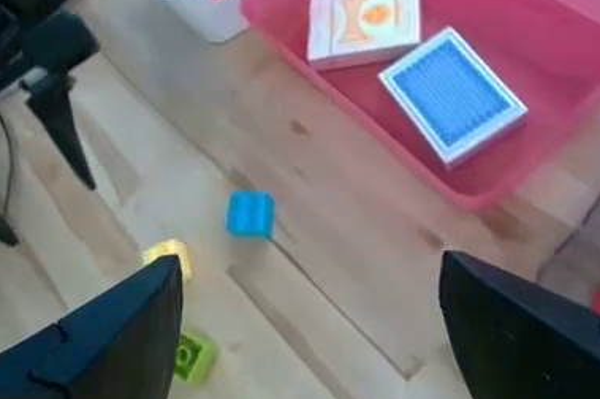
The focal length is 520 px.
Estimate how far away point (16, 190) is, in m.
0.545
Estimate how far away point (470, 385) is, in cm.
9.4
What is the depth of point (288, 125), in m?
0.442
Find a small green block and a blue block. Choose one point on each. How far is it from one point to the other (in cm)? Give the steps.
Small green block: pixel (197, 349), depth ≈ 39.1 cm
Blue block: pixel (252, 205), depth ≈ 40.7 cm
Offset across the image ≈ 11.6 cm
Depth offset = 40.7 - 39.1 = 1.6 cm
Straight-line distance = √(offset across the image² + depth offset²) = √(11.6² + 1.6²) = 11.7 cm
